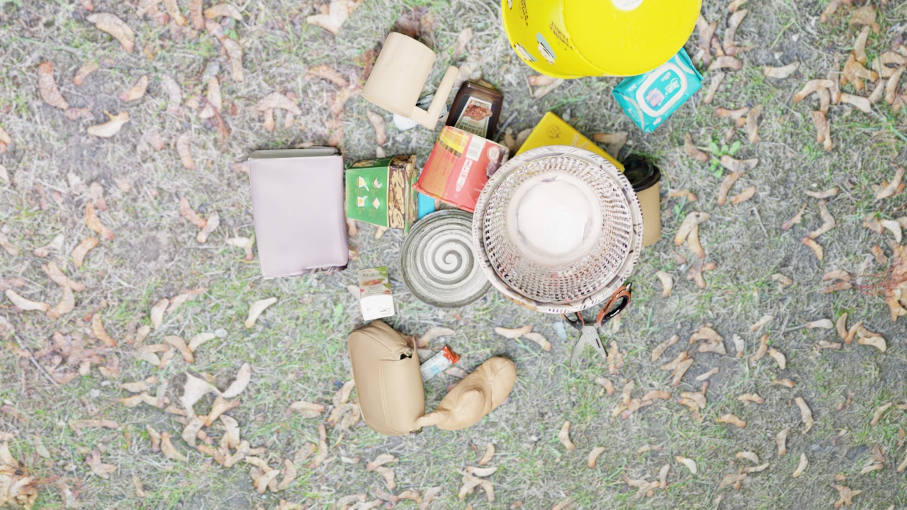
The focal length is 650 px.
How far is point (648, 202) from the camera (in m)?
1.08
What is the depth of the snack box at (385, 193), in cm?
105.4
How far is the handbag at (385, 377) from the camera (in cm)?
115.4
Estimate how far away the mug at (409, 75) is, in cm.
99.8
